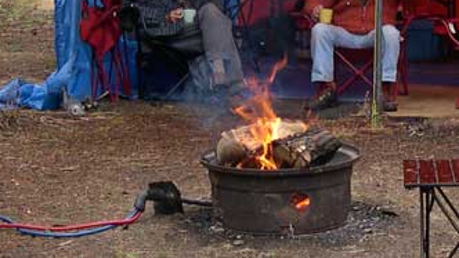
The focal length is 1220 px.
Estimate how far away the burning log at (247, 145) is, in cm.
480.9
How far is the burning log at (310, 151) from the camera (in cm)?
472.3
